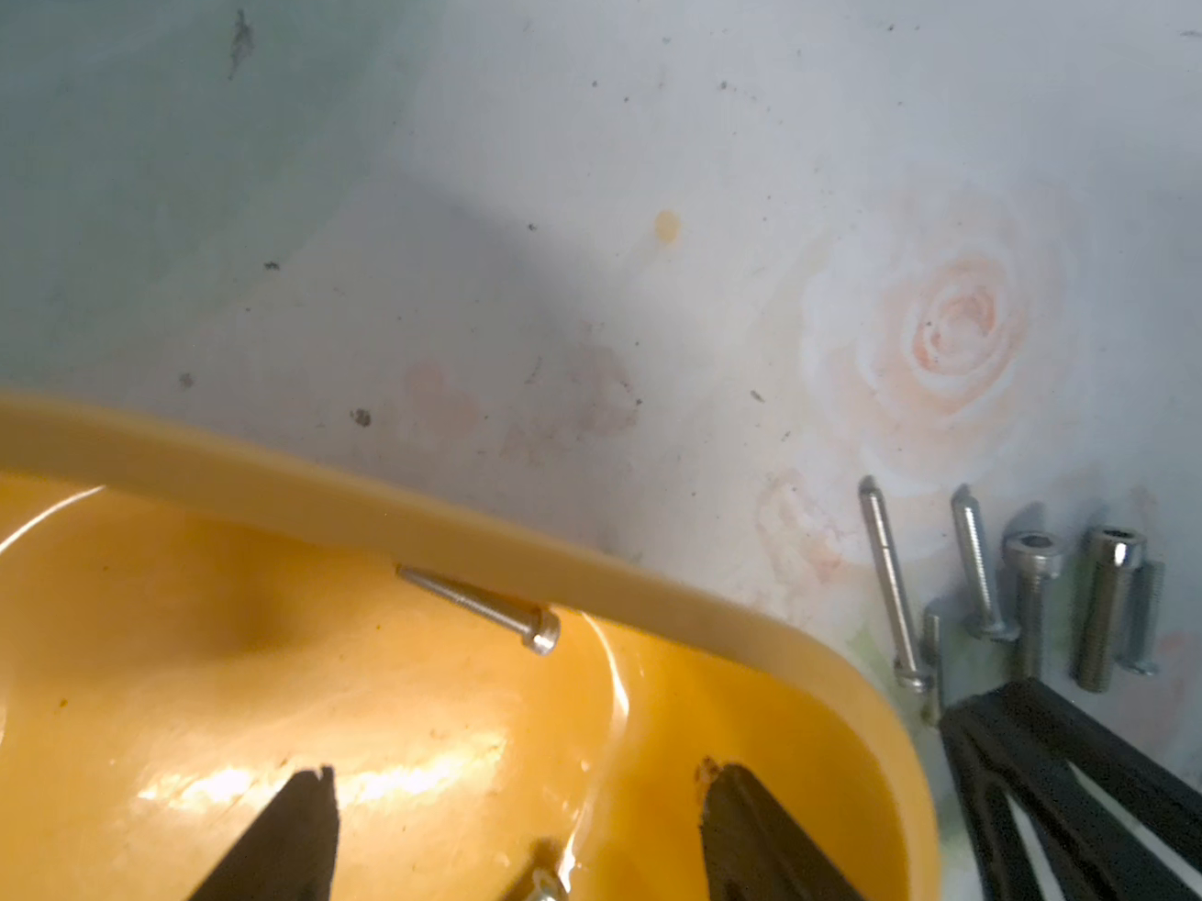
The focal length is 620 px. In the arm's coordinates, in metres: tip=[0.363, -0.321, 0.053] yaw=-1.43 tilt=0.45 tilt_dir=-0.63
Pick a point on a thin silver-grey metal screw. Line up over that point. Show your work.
Thin silver-grey metal screw: pixel (907, 665)
Spot straight below the gripper: (463, 659)
Gap right in the image ≈ 0.124 m
Gap up in the image ≈ -0.023 m
Image right, in the arm's axes = (cos(yaw), sin(yaw)) = (cos(-1.43), sin(-1.43)) = (0.140, -0.990)
Image up, in the arm's axes = (-sin(yaw), cos(yaw)) = (0.990, 0.140)
Move = gap right · image right + gap up · image up = 0.124 · (0.140, -0.990) + (-0.023) · (0.990, 0.140) = (-0.005, -0.126) m
New position = tip + move = (0.363, -0.321) + (-0.005, -0.126) = (0.358, -0.447) m
Distance to move = √((-0.005)² + (-0.126)²) = 0.126 m
Lined up before moving (within 0.02 m)? 0.126 ≥ 0.02, so no
